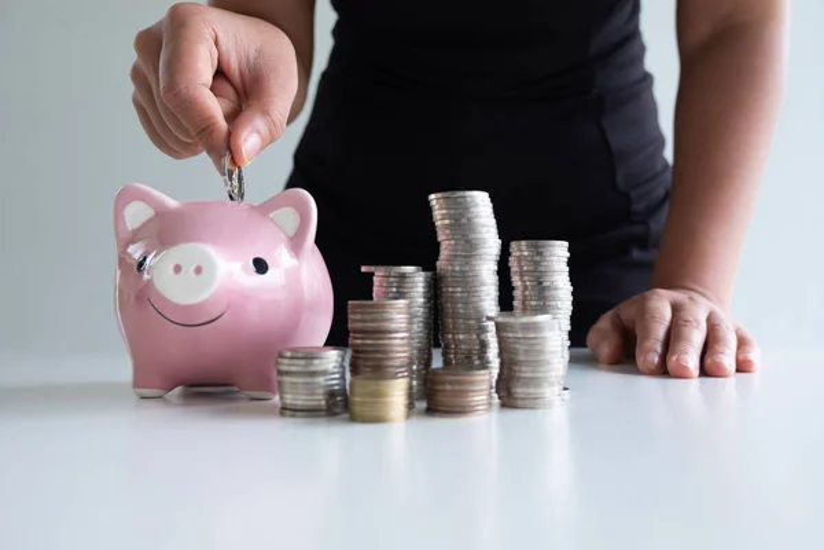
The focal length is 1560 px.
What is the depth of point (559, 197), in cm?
79.6
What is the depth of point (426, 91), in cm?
80.0
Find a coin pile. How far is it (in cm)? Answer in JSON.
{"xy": [467, 278], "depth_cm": 58.5}
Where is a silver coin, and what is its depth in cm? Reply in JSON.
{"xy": [232, 179], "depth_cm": 62.4}
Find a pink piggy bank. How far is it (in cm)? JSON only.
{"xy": [216, 289], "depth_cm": 57.3}
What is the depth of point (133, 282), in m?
0.584
